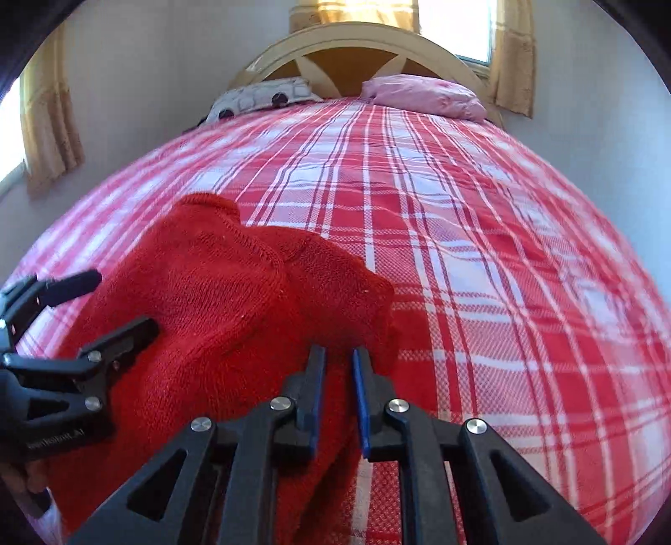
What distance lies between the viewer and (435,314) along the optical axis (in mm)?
157

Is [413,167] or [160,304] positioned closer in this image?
[160,304]

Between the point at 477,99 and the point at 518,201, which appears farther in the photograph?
the point at 477,99

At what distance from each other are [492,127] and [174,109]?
85.30 inches

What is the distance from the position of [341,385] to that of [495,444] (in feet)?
0.228

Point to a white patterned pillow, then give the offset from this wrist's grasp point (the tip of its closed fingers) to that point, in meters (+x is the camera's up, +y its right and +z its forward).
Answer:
(260,98), offset (0.960, -0.375, 0.826)

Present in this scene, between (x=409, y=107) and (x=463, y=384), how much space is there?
3.652ft

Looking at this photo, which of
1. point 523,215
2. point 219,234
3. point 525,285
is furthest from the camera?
point 523,215

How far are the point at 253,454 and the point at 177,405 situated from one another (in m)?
0.056

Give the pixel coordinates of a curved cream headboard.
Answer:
(357, 40)

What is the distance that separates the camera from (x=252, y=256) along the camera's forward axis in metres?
0.146

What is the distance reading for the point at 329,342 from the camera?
0.123 metres

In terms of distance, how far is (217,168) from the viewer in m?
0.386

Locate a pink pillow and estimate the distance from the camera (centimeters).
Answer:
(424, 94), 83.3 centimeters

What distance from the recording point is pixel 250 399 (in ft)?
0.316

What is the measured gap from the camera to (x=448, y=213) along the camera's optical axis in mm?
255

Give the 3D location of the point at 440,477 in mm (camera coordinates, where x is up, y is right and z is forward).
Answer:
(-45, 25, 46)

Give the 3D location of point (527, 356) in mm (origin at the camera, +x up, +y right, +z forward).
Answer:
(-43, 123, 130)

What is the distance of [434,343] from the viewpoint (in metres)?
0.141

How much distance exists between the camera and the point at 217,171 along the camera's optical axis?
374 millimetres
